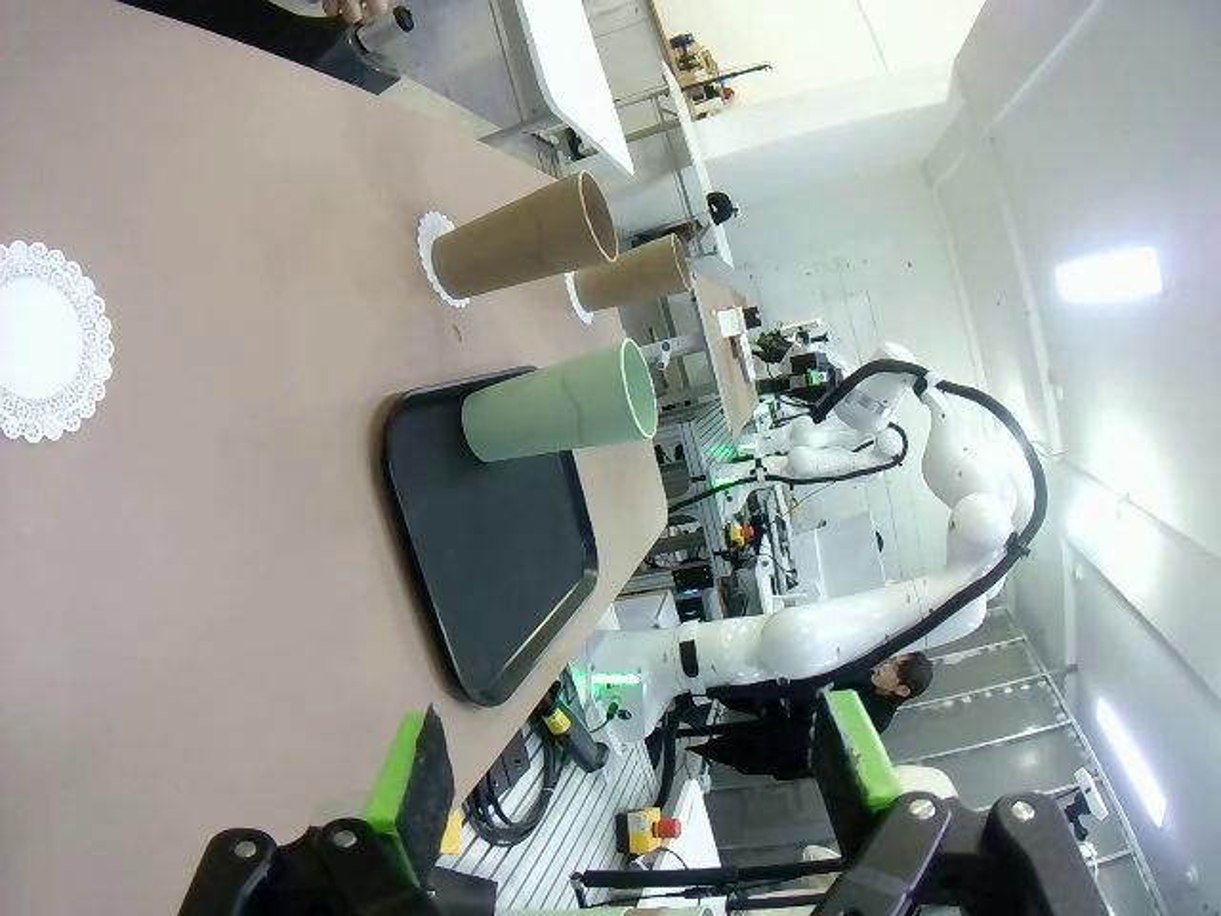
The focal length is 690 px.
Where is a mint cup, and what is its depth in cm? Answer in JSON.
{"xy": [558, 401], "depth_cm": 56.1}
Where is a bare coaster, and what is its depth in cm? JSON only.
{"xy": [42, 342], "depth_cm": 24.4}
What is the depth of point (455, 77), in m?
2.723
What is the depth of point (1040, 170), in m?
2.956
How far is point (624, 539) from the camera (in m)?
0.958
